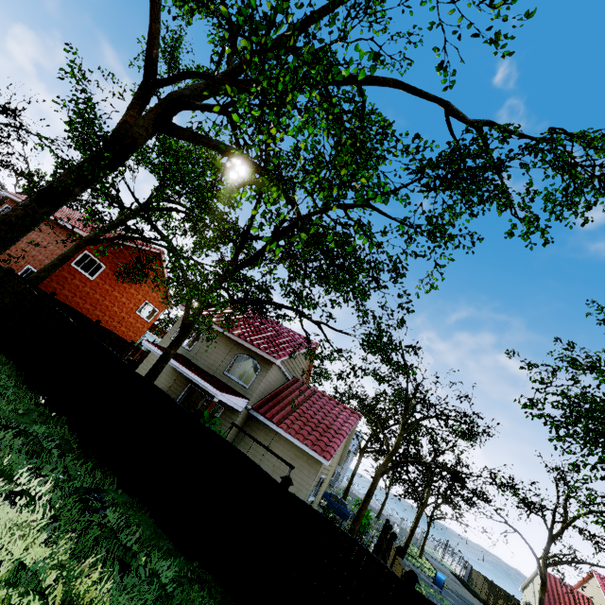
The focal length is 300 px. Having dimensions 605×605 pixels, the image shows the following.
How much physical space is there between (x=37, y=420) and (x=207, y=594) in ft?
21.0

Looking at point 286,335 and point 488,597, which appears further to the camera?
point 488,597

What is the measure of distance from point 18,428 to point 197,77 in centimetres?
1065

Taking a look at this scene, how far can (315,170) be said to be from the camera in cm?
1328

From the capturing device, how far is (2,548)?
431cm

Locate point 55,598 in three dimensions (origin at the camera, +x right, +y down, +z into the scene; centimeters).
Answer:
(-335, 402, 410)

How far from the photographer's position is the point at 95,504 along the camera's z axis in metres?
6.46

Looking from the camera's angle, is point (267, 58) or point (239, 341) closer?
point (267, 58)

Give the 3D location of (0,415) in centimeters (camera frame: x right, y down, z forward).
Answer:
(-746, 279, 748)

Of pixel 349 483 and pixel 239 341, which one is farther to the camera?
pixel 349 483

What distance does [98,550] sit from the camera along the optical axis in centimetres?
525

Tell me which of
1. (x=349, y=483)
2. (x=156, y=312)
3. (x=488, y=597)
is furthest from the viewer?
(x=488, y=597)

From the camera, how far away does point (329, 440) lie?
54.8 feet

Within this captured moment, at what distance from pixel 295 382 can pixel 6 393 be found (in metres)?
15.1

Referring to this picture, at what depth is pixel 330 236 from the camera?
25.2ft

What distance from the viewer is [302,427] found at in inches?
672

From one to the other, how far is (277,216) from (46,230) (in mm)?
24247

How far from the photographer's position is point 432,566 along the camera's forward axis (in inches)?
1454

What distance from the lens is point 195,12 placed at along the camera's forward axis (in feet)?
44.9

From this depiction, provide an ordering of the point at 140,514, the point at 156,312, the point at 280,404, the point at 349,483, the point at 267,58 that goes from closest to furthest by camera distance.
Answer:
1. the point at 140,514
2. the point at 267,58
3. the point at 280,404
4. the point at 156,312
5. the point at 349,483

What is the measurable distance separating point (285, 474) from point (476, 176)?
15669 mm

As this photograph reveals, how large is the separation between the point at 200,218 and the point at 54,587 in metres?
13.2

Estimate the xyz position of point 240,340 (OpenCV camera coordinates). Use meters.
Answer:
(-3.84, 2.38, 18.77)
